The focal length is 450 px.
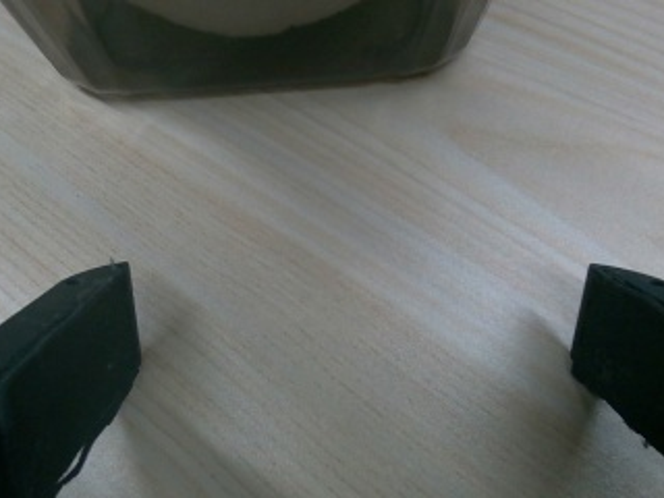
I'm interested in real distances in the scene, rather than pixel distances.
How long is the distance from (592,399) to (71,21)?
0.458 ft

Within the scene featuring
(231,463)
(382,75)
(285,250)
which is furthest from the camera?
(382,75)

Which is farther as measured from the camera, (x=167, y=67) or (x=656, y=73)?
(x=656, y=73)

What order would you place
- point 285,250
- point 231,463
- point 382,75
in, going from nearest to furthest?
point 231,463, point 285,250, point 382,75

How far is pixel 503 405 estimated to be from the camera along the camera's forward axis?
95mm

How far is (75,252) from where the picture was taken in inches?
4.21

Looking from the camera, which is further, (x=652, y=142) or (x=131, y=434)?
(x=652, y=142)

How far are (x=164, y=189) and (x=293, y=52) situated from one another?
0.049 meters

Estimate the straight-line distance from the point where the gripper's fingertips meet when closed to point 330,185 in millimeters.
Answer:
24

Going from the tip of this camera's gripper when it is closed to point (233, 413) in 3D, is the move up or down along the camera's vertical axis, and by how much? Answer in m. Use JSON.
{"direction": "down", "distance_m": 0.028}

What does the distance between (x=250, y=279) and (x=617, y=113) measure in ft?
0.372

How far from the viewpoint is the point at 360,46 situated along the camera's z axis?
11.7 centimetres

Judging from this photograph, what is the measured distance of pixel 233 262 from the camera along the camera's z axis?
4.21 inches

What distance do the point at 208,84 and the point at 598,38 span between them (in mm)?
122

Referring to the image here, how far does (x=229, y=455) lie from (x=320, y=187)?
0.066m

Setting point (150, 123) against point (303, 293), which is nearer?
point (303, 293)

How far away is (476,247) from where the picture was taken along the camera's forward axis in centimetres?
11.0

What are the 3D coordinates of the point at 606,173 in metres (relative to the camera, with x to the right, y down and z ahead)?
(0.073, -0.020, 0.121)

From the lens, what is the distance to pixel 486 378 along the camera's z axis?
0.097 metres

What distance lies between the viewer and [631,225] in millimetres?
114

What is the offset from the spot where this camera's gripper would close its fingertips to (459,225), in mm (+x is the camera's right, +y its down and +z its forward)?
(27, -12, 0)

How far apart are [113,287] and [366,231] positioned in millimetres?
60

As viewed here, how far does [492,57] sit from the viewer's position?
0.459 feet

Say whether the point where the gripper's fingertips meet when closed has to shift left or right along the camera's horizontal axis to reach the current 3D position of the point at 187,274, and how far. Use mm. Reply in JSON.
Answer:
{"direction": "left", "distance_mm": 38}

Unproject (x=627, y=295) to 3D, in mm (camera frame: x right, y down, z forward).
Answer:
(47, 7, 74)

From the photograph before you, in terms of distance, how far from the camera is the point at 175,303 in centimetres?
10.2

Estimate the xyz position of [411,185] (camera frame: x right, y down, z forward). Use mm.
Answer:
(21, -16, 118)
